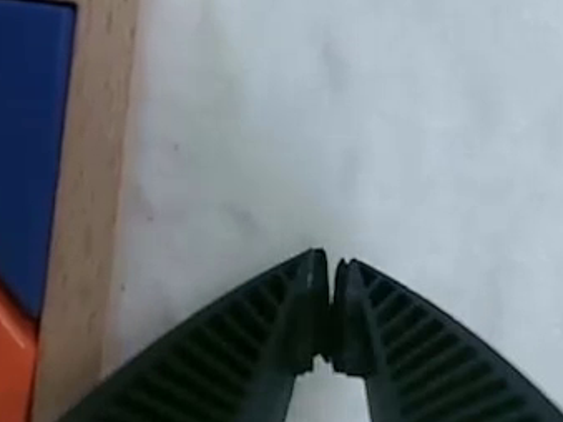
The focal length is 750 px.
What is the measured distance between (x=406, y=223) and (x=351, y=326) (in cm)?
2.4

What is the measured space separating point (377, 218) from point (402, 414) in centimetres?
4.2

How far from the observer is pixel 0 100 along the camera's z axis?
0.380 ft

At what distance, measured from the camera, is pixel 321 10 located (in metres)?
0.122

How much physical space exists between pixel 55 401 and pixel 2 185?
0.111ft

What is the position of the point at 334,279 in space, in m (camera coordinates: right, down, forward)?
(0.009, 0.011, 0.126)

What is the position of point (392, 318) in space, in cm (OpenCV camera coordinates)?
(1.6, 1.5, 10.7)

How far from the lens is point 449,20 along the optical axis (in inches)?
4.79

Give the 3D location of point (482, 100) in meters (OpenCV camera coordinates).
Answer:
(0.034, -0.019, 0.123)

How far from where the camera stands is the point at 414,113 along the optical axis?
12.4 centimetres

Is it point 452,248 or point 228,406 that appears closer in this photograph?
point 228,406

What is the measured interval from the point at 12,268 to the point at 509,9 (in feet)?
0.292

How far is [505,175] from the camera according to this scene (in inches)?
4.89

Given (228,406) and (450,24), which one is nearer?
(228,406)

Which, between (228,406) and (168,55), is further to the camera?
(168,55)

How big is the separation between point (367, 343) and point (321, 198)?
2.9cm

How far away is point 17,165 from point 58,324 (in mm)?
25

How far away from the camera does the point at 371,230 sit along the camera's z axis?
12.6 cm

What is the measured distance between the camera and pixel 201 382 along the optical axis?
0.097 metres

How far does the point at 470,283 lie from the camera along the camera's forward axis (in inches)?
4.98

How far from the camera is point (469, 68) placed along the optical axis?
0.122 metres
